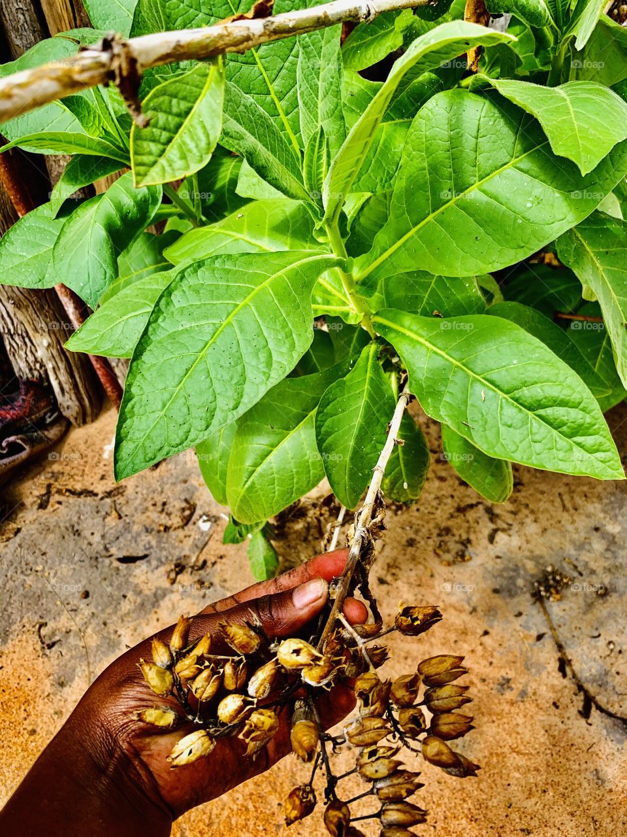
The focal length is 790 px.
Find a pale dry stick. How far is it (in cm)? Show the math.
Pixel: (366, 518)
Edges: (322, 646), (405, 385)
Apparent size = sqrt((405 - 322)**2 + (646 - 385)**2) = 274 px
Physical size ~ 13.8 cm
Depth = focal length * physical size / apparent size = 790 * 13.8 / 274 = 39.8 cm
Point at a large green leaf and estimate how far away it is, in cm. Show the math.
Pixel: (214, 350)
Edges: (115, 471), (303, 253)
Apparent size = sqrt((303 - 115)**2 + (471 - 253)**2) = 288 px
Physical size ~ 14.6 cm
Depth = focal length * physical size / apparent size = 790 * 14.6 / 288 = 40.0 cm
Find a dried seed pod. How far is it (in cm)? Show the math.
Pixel: (401, 815)
Edges: (379, 815), (426, 815)
Apparent size = 426 - 379 = 47 px
Physical size ~ 2.0 cm
Depth = focal length * physical size / apparent size = 790 * 2.0 / 47 = 33.6 cm
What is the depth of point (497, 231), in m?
0.439
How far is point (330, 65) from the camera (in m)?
0.417
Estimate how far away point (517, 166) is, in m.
0.432
